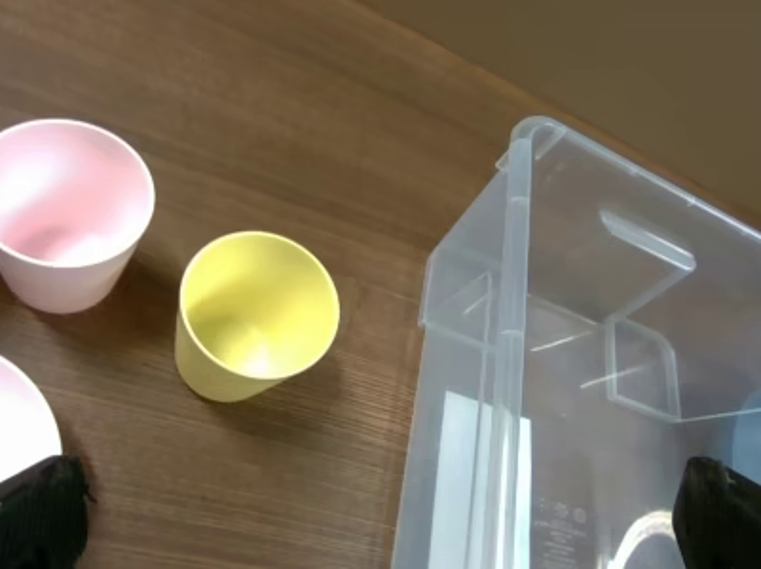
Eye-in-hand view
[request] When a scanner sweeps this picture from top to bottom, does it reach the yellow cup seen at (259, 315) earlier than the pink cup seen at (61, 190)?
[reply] No.
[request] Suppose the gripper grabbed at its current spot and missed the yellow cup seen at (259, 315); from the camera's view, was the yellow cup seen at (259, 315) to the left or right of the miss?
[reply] Left.
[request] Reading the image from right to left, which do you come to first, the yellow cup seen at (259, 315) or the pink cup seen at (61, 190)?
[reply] The yellow cup.
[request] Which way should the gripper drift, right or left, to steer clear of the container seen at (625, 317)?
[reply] Left.
